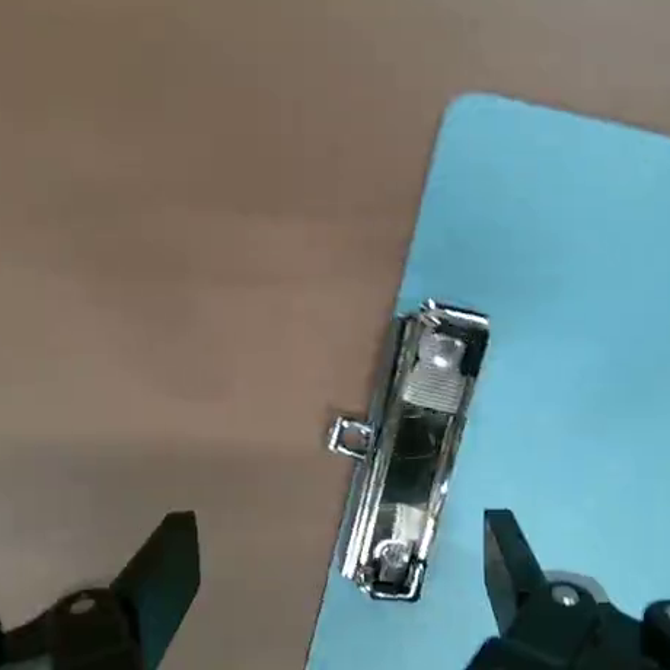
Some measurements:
Q: Approach-axis distance from fingertips to the clip at 418,453, please. No need to be exact. Tell me briefly.
A: About 2 centimetres along the axis.
Q: To point the jaws dead-on at the clip at 418,453, how much should they move horizontally and vertically in the end effector's frame? No need to be exact. Answer in a sentence.
A: Move 2 centimetres to the right and 1 centimetre up to align with the clip at 418,453.
